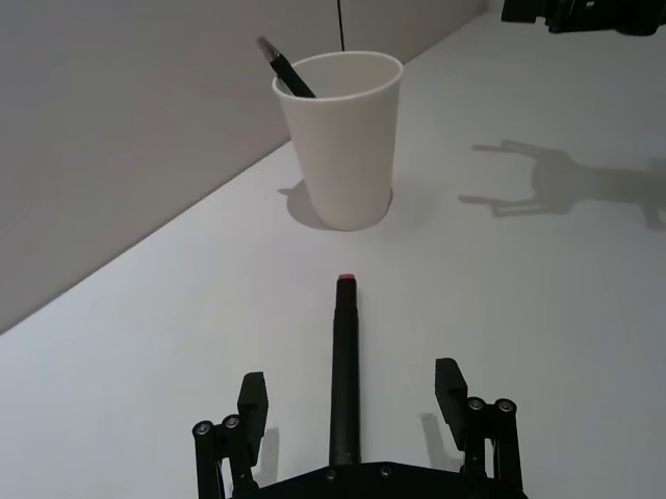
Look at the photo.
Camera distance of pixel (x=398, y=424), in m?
~0.219m

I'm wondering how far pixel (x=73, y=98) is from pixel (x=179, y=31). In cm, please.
~9.8cm

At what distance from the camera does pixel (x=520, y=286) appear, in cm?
~27.4cm

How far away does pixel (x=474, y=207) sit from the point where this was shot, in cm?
~33.9cm

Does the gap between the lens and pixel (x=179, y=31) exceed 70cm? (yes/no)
no

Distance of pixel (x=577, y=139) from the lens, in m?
~0.397m

